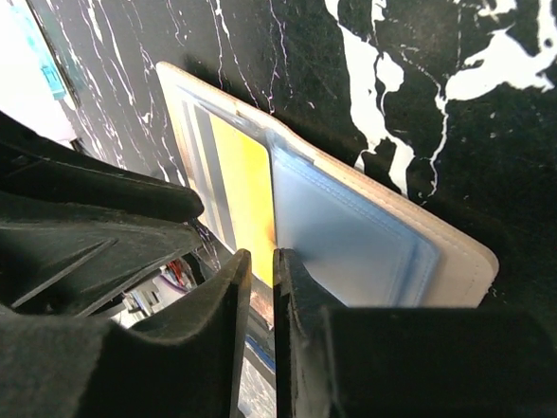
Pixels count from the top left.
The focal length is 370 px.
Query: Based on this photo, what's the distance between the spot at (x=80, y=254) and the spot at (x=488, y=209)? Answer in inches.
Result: 6.0 inches
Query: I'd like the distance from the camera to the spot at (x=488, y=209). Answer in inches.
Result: 3.2 inches
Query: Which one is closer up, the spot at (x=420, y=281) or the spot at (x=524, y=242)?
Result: The spot at (x=524, y=242)
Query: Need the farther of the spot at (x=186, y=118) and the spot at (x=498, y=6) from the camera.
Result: The spot at (x=186, y=118)
